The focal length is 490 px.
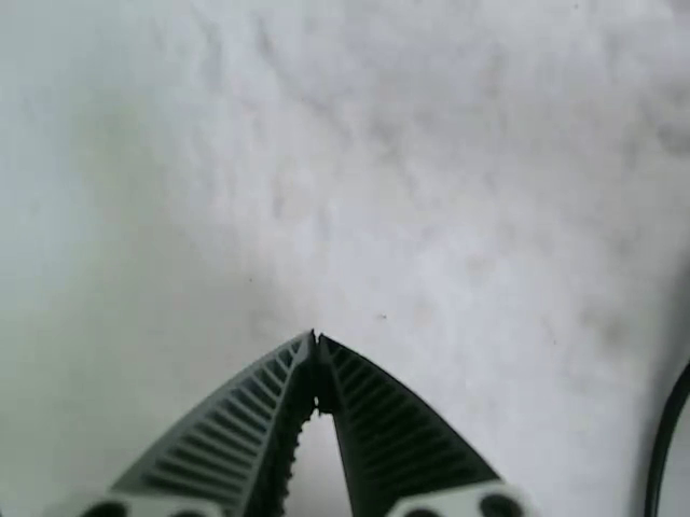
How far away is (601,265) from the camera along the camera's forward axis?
146 millimetres

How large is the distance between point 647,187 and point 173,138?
161mm

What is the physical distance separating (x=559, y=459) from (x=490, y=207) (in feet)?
0.263

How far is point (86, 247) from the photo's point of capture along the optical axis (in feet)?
0.642

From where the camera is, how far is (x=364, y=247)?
0.541 feet

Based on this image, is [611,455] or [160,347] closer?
[611,455]

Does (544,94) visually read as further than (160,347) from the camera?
No

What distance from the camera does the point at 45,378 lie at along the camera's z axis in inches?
7.91

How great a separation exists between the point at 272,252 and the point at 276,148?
1.47 inches

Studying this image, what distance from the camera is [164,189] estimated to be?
0.186 m

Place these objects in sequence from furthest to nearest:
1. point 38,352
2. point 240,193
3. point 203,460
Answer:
point 38,352 > point 240,193 > point 203,460

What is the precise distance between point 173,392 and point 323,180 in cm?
9.8

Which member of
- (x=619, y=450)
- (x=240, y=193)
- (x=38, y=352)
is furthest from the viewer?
(x=38, y=352)

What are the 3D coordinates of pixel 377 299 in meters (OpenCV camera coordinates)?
(0.010, 0.014, 0.164)

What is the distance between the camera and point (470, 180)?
15.6cm

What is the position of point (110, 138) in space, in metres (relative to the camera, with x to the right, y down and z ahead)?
(-0.093, -0.047, 0.192)

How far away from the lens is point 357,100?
0.165m

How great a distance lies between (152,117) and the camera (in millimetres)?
187

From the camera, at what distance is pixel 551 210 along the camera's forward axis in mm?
150

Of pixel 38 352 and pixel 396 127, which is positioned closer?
pixel 396 127

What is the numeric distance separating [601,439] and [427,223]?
8.4 centimetres

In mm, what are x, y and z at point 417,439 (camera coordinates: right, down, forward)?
(13, 34, 93)

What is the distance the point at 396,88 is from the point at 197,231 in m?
0.088
